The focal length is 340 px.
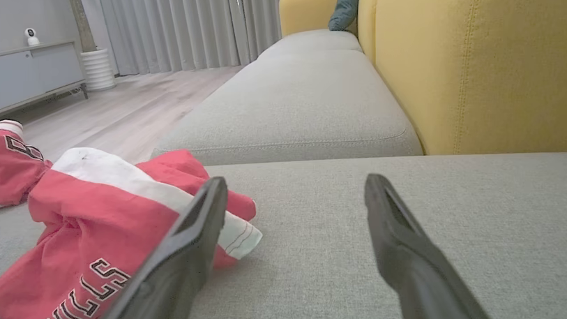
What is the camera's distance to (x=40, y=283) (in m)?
0.222

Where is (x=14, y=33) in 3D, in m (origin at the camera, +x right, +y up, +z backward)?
(-2.174, 1.023, -2.761)

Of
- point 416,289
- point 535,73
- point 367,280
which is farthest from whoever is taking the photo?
point 535,73

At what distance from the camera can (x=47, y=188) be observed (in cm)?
24.6

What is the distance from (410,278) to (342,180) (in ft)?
1.068

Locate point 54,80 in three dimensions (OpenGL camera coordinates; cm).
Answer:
(-180.5, 62.3, -271.8)

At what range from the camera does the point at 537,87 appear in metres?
0.491

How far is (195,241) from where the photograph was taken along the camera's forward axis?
0.083m

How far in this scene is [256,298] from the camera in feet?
0.813

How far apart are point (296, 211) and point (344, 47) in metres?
1.473

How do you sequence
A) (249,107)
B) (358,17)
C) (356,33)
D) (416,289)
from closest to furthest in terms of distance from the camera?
1. (416,289)
2. (249,107)
3. (358,17)
4. (356,33)

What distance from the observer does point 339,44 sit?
1.758 metres

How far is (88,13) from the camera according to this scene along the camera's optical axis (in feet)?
11.603

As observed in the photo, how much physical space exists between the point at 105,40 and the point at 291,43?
9.002 feet

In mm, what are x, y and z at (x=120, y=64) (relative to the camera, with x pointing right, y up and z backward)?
(-1919, 1117, -4065)

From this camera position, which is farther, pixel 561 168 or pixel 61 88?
pixel 61 88

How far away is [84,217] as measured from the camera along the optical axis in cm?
22.1

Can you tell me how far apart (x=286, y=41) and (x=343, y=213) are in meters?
2.033

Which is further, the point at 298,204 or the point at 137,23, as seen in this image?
the point at 137,23

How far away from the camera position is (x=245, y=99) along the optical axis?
2.785ft

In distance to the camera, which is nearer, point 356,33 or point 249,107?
point 249,107

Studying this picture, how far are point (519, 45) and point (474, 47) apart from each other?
5.9cm

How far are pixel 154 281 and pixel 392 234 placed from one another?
0.178 ft
